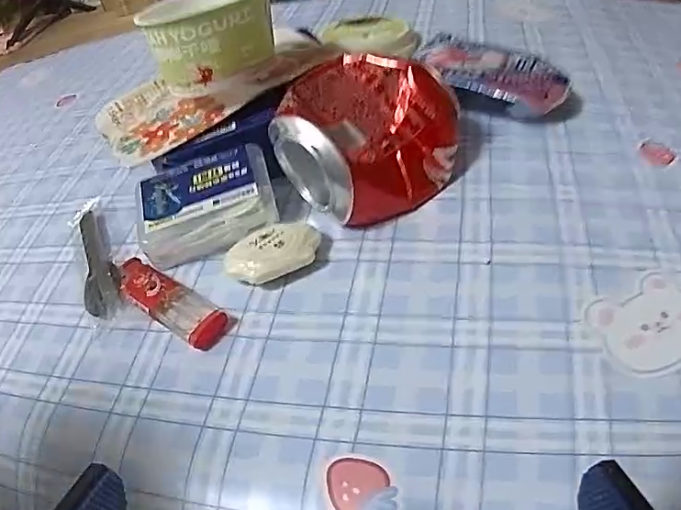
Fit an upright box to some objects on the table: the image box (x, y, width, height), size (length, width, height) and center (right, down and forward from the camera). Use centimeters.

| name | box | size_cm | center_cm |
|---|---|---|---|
| white oval packet | [223, 222, 98, 63] | [5.0, 3.0, 1.6] | [-3.4, 0.2, 29.2] |

